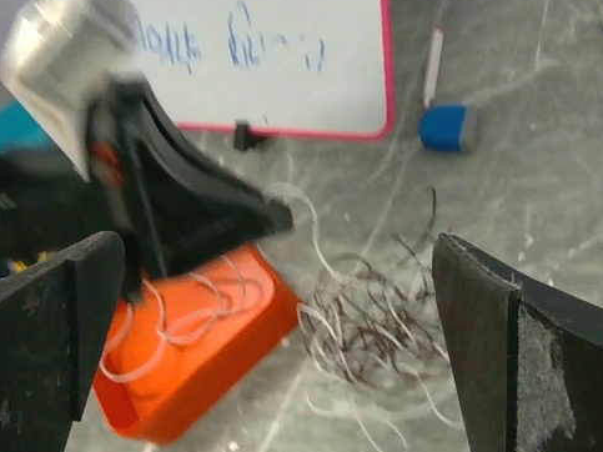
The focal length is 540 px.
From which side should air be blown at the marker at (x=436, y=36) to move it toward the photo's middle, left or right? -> right
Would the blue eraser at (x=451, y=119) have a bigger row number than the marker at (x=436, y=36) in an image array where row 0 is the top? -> yes
